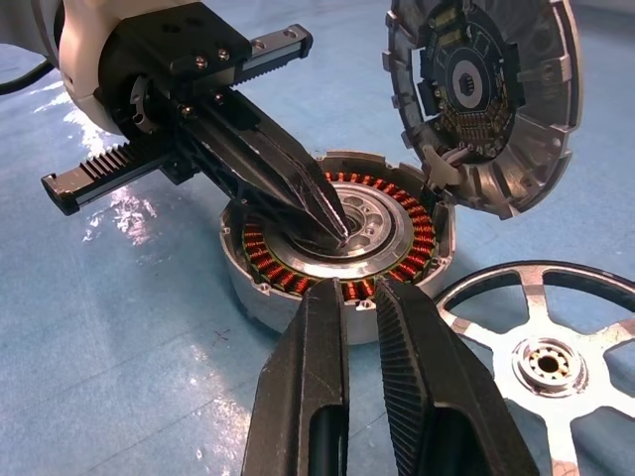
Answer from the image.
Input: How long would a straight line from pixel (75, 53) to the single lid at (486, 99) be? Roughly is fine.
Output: 14 cm.
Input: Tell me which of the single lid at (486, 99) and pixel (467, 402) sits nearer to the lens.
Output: Pixel (467, 402).
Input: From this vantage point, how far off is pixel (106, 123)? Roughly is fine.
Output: 16 cm.
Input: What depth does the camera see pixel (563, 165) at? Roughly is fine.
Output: 10 cm.
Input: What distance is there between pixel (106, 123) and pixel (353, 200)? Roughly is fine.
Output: 11 cm.
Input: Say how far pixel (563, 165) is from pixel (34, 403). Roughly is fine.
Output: 20 cm.
